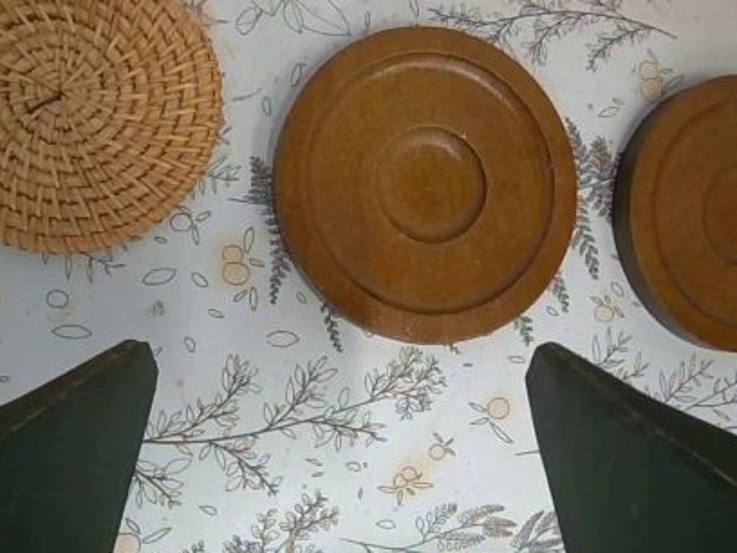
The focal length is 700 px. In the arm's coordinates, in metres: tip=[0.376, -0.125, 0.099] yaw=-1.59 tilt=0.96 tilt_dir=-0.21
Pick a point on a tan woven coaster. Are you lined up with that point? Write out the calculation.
Tan woven coaster: at (49, 80)
Going straight down, the gripper lands at: (272, 340)
Error right in the image ≈ -0.072 m
Error up in the image ≈ 0.080 m
Image right, in the arm's axes = (cos(yaw), sin(yaw)) = (cos(-1.59), sin(-1.59)) = (-0.019, -1.000)
Image up, in the arm's axes = (-sin(yaw), cos(yaw)) = (1.000, -0.019)
Move = error right * image right + error up * image up = -0.072 * (-0.019, -1.000) + 0.080 * (1.000, -0.019) = (0.081, 0.070) m
New position = tip + move = (0.376, -0.125) + (0.081, 0.070) = (0.457, -0.055) m
Length of the move = sqrt(0.081^2 + 0.070^2) = 0.107 m
Lined up (within 0.02 m)? 0.107 >= 0.02, so no
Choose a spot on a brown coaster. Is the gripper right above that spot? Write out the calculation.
Brown coaster: at (427, 183)
Going straight down, the gripper lands at: (272, 340)
Error right in the image ≈ 0.052 m
Error up in the image ≈ 0.054 m
Image right, in the arm's axes = (cos(yaw), sin(yaw)) = (cos(-1.59), sin(-1.59)) = (-0.019, -1.000)
Image up, in the arm's axes = (-sin(yaw), cos(yaw)) = (1.000, -0.019)
Move = error right * image right + error up * image up = 0.052 * (-0.019, -1.000) + 0.054 * (1.000, -0.019) = (0.053, -0.053) m
New position = tip + move = (0.376, -0.125) + (0.053, -0.053) = (0.429, -0.178) m
Length of the move = sqrt(0.053^2 + (-0.053)^2) = 0.075 m
Lined up (within 0.02 m)? 0.075 >= 0.02, so no
